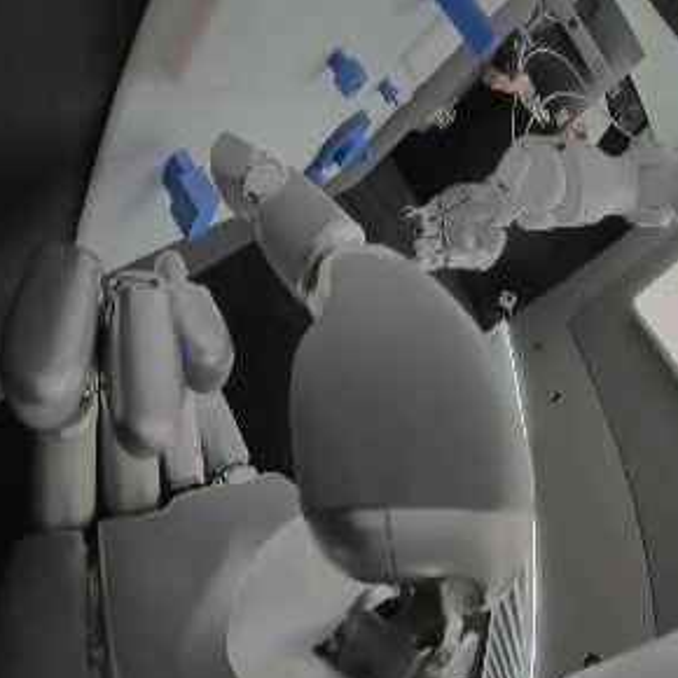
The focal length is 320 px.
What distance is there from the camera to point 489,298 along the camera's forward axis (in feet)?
9.89

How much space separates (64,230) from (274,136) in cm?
12.6

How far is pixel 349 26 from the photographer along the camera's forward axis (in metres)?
0.10

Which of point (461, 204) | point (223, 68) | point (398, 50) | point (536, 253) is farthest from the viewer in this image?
point (536, 253)

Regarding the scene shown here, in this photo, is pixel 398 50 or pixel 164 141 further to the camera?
pixel 398 50

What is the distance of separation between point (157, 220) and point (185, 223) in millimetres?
48

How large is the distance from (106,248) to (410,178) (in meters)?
2.85

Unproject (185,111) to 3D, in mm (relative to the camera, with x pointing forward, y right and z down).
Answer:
(91, -52, -66)

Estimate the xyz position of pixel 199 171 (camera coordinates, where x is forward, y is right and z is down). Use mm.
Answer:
(113, -56, -56)

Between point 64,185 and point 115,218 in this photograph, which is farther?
point 115,218

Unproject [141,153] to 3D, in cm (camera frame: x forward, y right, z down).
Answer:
(9.0, -7.0, -5.4)

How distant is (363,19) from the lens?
0.343 feet

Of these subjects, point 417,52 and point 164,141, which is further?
point 417,52

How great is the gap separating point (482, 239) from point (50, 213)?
44.4 centimetres

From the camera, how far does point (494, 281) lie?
2.93 meters

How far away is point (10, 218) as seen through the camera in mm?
61

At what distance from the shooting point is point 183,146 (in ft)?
0.35

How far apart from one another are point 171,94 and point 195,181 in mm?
35

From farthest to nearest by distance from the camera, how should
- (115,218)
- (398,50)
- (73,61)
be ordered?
(398,50)
(115,218)
(73,61)

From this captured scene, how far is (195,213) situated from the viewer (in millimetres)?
110

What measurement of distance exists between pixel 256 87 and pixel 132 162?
0.168 feet

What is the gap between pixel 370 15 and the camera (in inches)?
4.12

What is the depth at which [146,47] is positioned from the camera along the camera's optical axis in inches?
2.27
